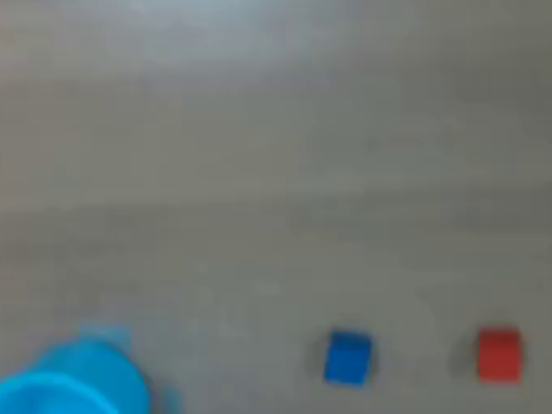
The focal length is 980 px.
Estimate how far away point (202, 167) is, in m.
0.596
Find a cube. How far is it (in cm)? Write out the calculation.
Pixel: (349, 353)
Opposite edges: (346, 385), (350, 332)
Size in the image = √((350 − 346)² + (385 − 332)²) = 53 px
Physical size ≈ 3.4 cm
Depth = focal length × physical size ÷ size in the image = 980 × 3.4 ÷ 53 = 62.9 cm
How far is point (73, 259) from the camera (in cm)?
62.2
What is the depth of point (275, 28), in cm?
56.6
